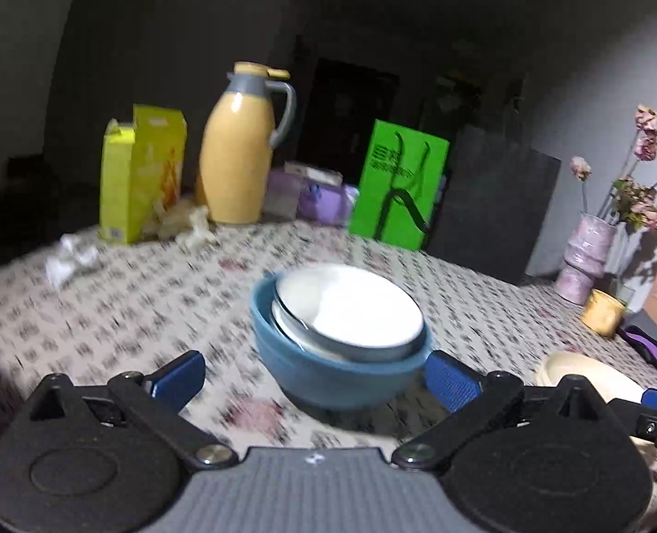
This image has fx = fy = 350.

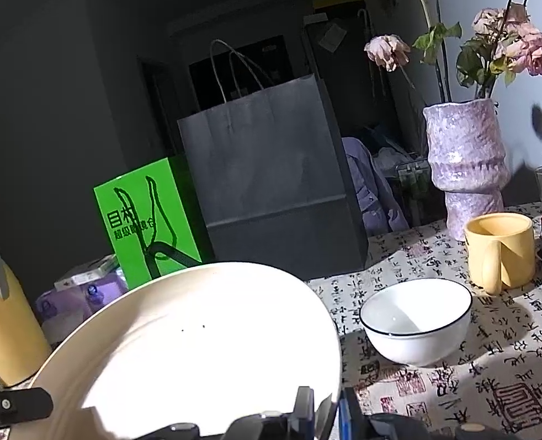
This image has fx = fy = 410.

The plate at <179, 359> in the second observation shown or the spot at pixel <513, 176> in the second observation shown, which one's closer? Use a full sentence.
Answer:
The plate at <179, 359> in the second observation shown is nearer.
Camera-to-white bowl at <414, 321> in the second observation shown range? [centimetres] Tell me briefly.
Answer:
Roughly 43.2 centimetres.
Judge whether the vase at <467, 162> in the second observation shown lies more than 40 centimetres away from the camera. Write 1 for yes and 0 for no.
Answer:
1
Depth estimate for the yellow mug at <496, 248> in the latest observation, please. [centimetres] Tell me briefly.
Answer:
Around 43.7 centimetres.
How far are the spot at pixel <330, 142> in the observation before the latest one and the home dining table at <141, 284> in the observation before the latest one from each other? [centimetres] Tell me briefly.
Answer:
They're about 449.6 centimetres apart.
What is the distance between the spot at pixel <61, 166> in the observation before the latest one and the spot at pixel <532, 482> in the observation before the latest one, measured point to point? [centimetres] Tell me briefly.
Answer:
Estimated: 324.6 centimetres.
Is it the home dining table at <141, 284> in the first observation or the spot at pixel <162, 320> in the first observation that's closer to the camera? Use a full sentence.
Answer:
The spot at pixel <162, 320> in the first observation is closer.
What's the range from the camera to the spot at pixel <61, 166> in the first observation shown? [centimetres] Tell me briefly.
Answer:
Looks like 218.6 centimetres.
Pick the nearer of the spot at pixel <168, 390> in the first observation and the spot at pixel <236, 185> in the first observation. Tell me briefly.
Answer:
Closer: the spot at pixel <168, 390> in the first observation
